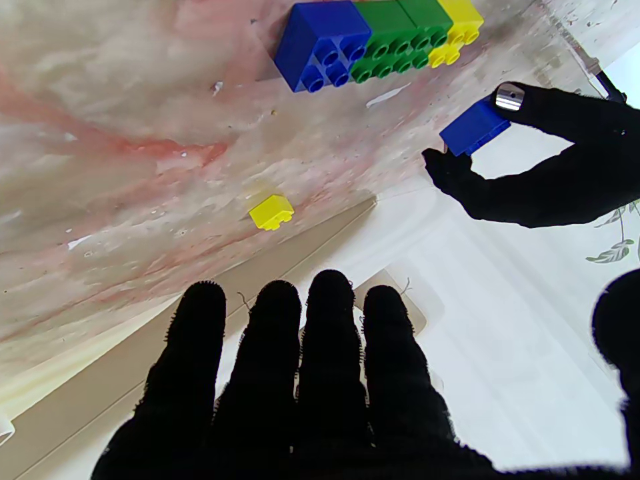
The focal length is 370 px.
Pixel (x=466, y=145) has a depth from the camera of 234 millimetres.
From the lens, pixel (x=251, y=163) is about 257 millimetres away.
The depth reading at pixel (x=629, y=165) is 202 millimetres.
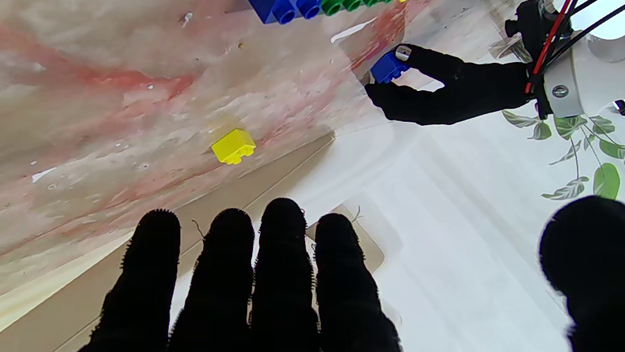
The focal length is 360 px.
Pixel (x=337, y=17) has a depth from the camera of 239 millimetres.
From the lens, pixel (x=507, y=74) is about 368 millimetres away.
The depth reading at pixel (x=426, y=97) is 402 millimetres.
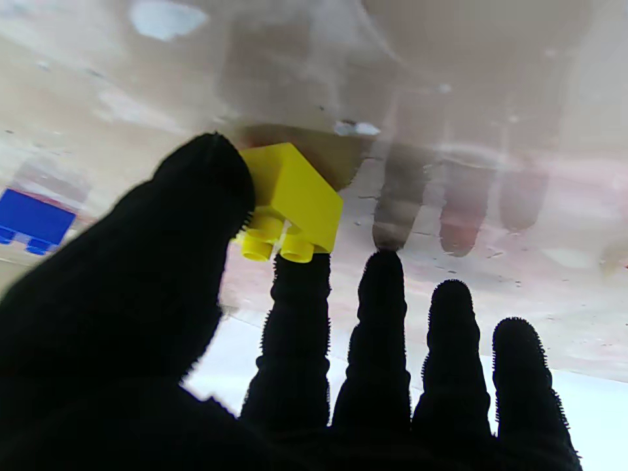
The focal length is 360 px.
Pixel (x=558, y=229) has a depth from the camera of 112 millimetres.
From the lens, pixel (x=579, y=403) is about 347 millimetres away.
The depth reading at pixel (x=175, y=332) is 61 millimetres.
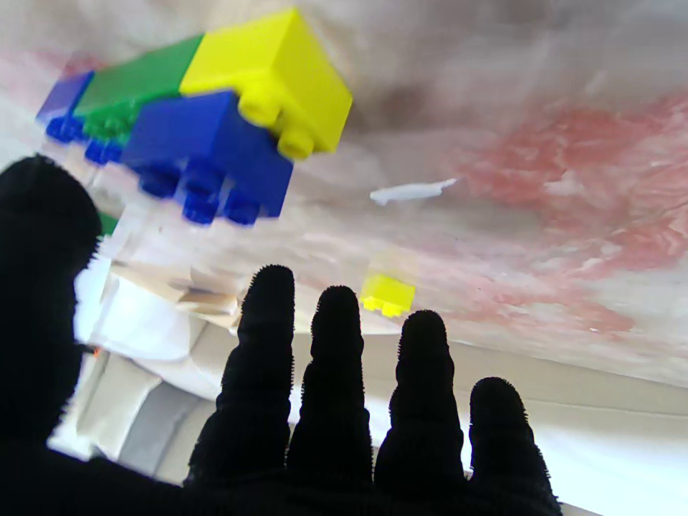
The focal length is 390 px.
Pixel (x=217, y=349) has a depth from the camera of 678 millimetres.
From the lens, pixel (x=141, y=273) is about 753 millimetres away.
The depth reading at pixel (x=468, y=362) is 450 millimetres.
